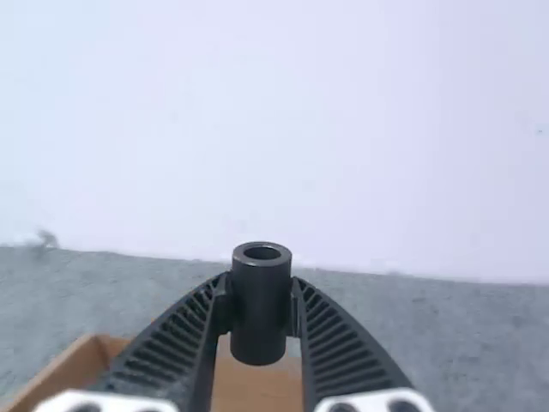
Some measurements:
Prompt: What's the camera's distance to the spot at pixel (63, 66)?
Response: The depth is 34.1cm.

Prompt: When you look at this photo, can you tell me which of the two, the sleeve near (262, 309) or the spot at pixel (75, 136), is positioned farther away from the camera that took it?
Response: The spot at pixel (75, 136) is further away.

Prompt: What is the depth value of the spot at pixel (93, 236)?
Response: Close to 40.7cm.

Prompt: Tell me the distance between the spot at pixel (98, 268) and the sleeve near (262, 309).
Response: Close to 33.4cm.

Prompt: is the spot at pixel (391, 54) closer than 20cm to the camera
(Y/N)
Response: N

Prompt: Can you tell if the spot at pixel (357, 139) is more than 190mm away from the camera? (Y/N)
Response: Y

